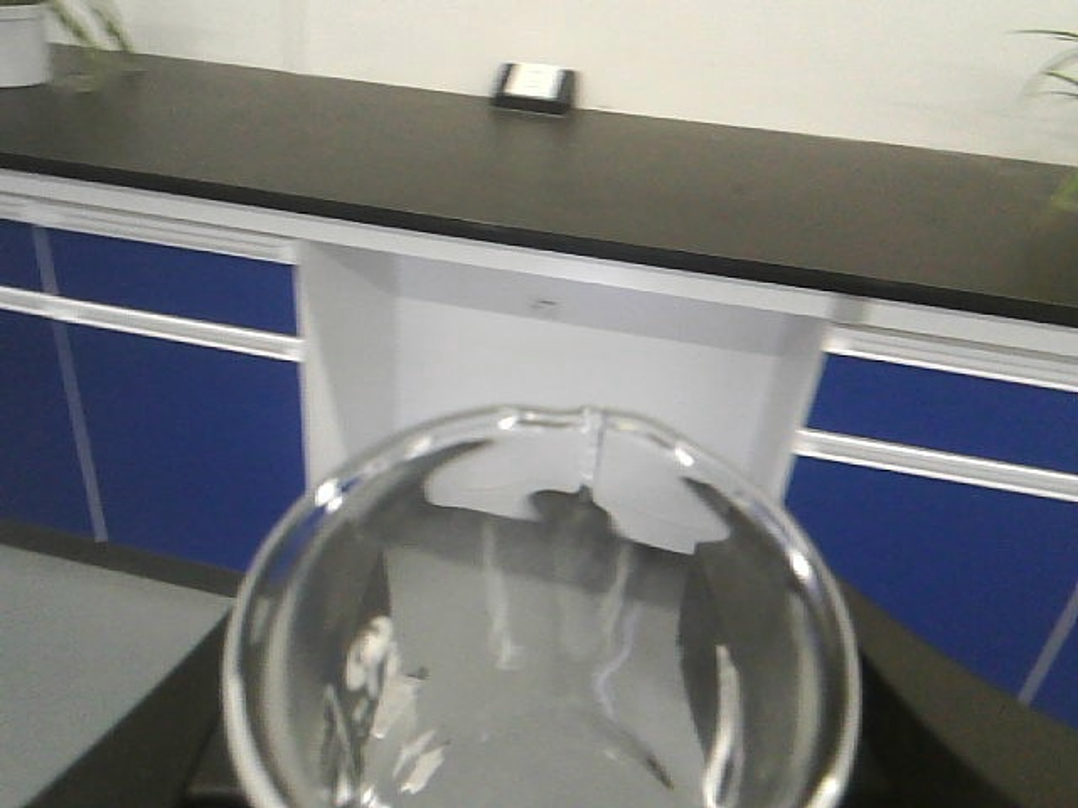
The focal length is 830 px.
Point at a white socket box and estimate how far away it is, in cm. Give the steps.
Pixel: (536, 86)
Opposite edges: (495, 83), (576, 92)
Size in pixels = sqrt((576 - 495)^2 + (92 - 83)^2) = 81 px
True size ≈ 15.4 cm
Distance from the camera = focal length * true size / size in pixels = 830 * 15.4 / 81 = 157.8 cm
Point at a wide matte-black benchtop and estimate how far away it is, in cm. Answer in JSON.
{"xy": [674, 177], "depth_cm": 122.6}
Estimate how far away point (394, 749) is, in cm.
10.0
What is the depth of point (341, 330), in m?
1.28
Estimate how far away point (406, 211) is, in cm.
101.0
